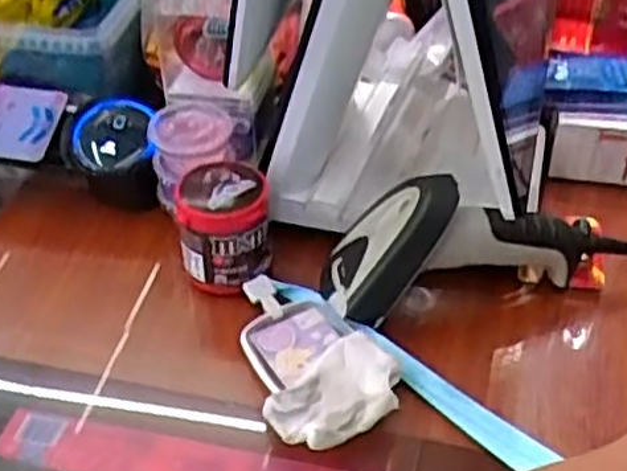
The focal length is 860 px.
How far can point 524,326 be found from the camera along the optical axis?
660mm

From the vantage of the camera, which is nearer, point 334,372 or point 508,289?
point 334,372

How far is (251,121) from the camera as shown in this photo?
2.209ft

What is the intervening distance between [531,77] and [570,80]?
0.04 m

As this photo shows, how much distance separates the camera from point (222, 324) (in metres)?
0.63

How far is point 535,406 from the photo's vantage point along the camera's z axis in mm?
556

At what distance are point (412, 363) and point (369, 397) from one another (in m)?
0.04

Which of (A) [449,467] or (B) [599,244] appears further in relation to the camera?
(B) [599,244]

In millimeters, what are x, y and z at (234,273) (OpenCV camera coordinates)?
(-56, 27, 621)

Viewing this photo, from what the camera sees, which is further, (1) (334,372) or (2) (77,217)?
(2) (77,217)

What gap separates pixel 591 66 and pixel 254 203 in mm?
343

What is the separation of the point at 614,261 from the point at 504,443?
176mm

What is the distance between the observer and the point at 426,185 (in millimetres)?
570

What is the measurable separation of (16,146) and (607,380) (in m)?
0.47

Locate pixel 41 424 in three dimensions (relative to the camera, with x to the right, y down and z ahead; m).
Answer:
(-0.191, 0.133, 0.610)

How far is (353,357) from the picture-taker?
55.2 cm

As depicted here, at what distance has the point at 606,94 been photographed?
72.4cm

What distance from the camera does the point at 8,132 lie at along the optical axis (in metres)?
0.68

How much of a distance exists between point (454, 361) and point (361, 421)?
165 mm

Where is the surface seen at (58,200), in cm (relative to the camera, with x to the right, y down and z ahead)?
(-21.0, -2.9, 72.0)

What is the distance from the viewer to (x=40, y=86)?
711 mm

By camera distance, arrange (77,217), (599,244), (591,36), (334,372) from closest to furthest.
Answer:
(334,372)
(599,244)
(77,217)
(591,36)

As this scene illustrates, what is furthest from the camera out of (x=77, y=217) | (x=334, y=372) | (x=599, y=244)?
(x=77, y=217)
